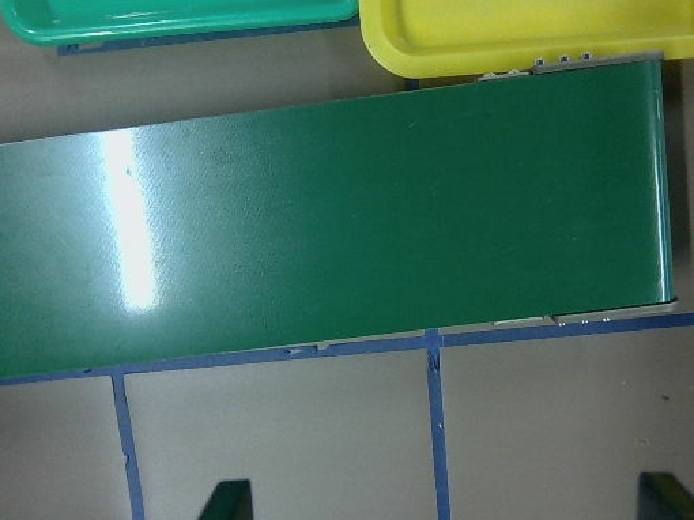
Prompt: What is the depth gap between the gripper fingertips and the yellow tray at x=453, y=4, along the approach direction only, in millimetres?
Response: 307 millimetres from the fingertips.

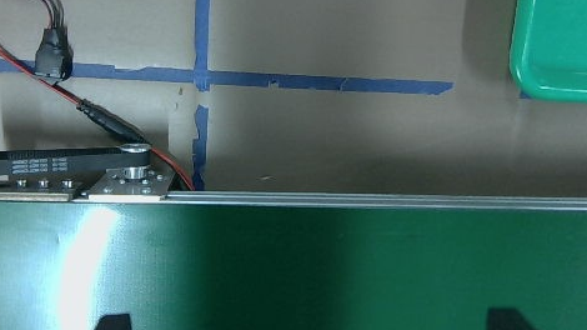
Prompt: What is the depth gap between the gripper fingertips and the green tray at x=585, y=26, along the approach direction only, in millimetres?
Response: 278 millimetres from the fingertips.

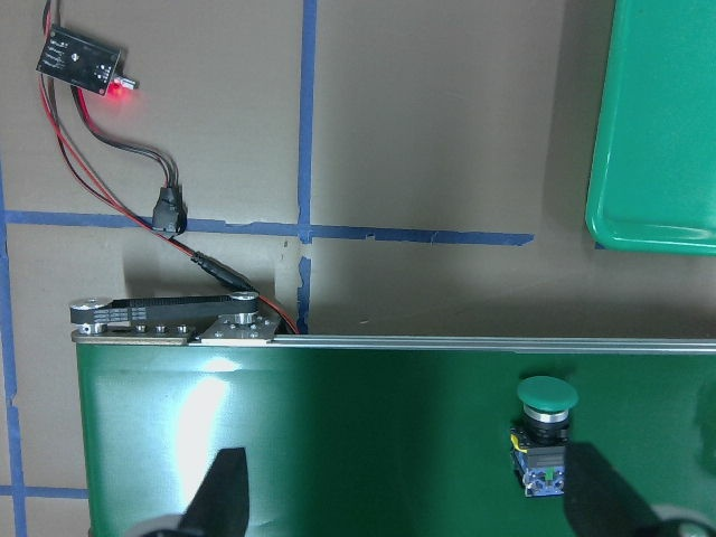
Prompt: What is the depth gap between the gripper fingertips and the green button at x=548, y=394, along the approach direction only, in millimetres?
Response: 186 millimetres from the fingertips.

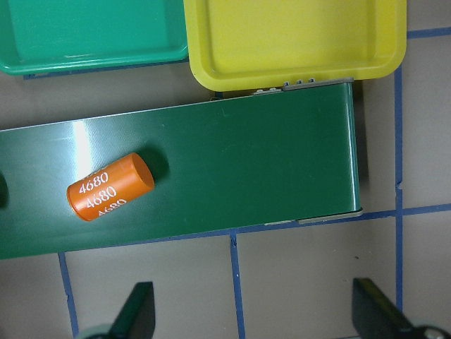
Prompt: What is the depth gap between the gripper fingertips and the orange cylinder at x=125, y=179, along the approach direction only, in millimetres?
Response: 196 millimetres from the fingertips.

